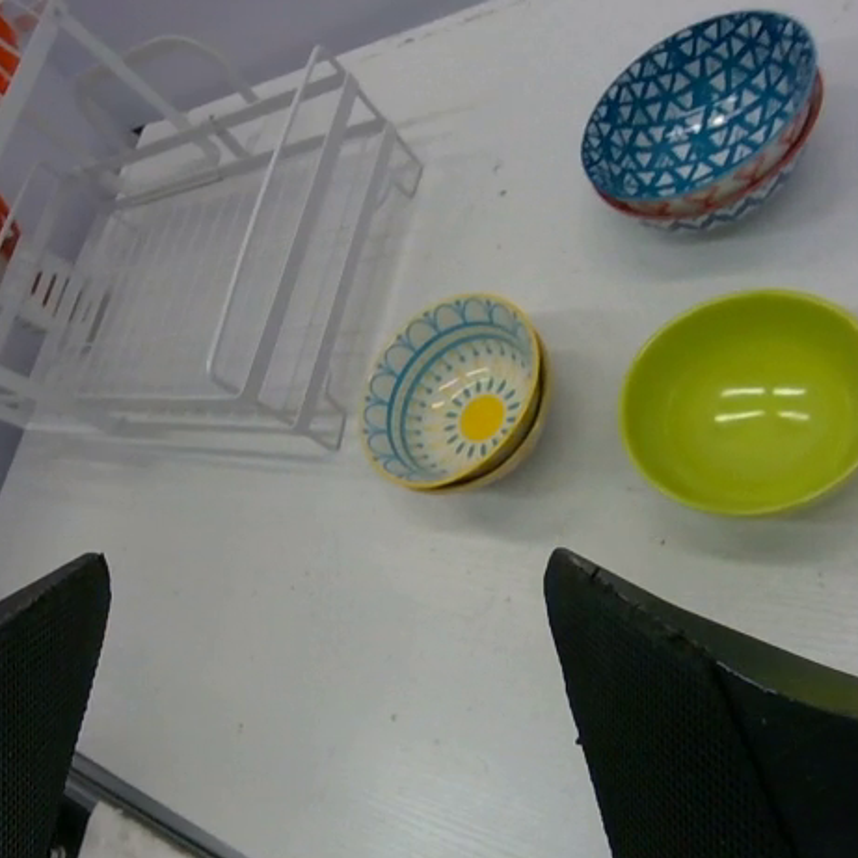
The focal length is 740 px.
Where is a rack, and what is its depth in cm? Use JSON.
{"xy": [168, 278], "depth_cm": 77.1}
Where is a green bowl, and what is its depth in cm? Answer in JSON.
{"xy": [756, 401], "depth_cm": 36.0}
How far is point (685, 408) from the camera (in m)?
0.374
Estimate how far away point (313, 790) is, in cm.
45.7
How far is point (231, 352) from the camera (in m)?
0.661
